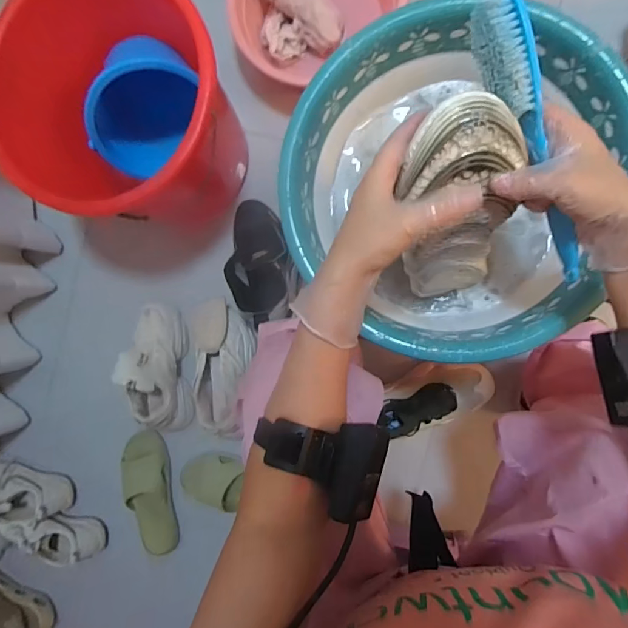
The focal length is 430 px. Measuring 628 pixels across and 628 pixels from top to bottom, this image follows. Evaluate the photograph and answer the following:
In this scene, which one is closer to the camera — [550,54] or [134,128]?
[550,54]

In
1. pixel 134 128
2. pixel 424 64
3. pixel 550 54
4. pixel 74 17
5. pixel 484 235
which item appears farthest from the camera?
pixel 424 64

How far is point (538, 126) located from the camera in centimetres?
33.7

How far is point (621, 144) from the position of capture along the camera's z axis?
1.409 ft

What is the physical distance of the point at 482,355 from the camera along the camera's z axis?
0.433 m

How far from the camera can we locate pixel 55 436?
930mm

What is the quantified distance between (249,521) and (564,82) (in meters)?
0.530

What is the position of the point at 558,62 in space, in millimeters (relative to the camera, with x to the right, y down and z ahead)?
(257, -264, 447)

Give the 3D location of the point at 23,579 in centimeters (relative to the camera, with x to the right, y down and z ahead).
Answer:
(-59.8, 54.7, 89.3)

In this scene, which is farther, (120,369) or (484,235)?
(120,369)

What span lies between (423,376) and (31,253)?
2.677 feet

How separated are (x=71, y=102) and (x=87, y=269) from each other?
0.345 metres

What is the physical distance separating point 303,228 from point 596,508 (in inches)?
15.11

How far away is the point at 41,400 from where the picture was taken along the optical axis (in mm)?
917

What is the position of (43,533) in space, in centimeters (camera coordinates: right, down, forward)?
(-52.8, 42.9, 84.9)

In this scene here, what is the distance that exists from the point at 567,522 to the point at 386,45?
1.653 ft

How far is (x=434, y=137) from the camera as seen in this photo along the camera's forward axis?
0.322 metres

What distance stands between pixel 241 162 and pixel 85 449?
696mm

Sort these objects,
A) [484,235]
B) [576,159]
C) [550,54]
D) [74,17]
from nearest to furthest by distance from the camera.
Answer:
[576,159]
[484,235]
[550,54]
[74,17]

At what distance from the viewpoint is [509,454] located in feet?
1.548

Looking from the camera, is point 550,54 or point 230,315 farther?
point 230,315

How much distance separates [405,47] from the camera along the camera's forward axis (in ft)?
1.560

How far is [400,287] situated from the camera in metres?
0.536
